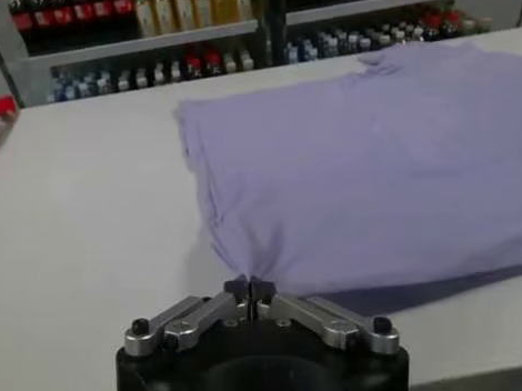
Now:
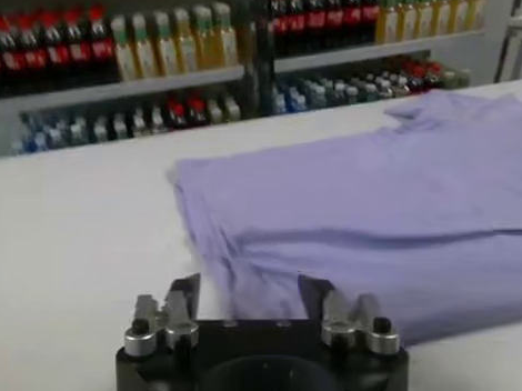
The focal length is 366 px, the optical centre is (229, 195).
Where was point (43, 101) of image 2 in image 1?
[72, 56]
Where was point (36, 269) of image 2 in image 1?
[73, 180]
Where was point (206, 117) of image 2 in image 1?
[221, 70]
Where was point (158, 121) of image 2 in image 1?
[176, 74]
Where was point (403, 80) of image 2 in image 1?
[419, 30]
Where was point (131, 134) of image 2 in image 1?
[151, 86]
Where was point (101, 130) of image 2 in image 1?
[124, 83]
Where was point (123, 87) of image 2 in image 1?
[144, 41]
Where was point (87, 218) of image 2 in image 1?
[109, 148]
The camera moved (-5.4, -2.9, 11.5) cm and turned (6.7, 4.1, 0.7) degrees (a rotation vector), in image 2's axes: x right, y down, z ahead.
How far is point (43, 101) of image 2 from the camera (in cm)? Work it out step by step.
In image 1: (72, 56)
Lens distortion: small
With the camera's turn undone = (72, 56) rotated by (-6.7, -4.1, -0.7) degrees = (45, 101)
Disparity in x = 45 - 43 = 2 px, too small to triangulate
Depth by eye ≈ 117.8 cm
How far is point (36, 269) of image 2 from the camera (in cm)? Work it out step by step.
In image 1: (73, 180)
Lens distortion: small
With the camera's turn undone = (73, 180) rotated by (-6.7, -4.1, -0.7) degrees = (41, 225)
Disparity in y = 225 - 269 = -44 px
Pixels from centre = 225 - 195 = 30 px
Depth = (focal length * move down - pixels from centre * move ahead) / disparity = (366 * (-2.9) - 30 * 11.5) / (-44) = (-1061.4 - 345) / (-44) = -1406.4 / (-44) = 32.0 cm
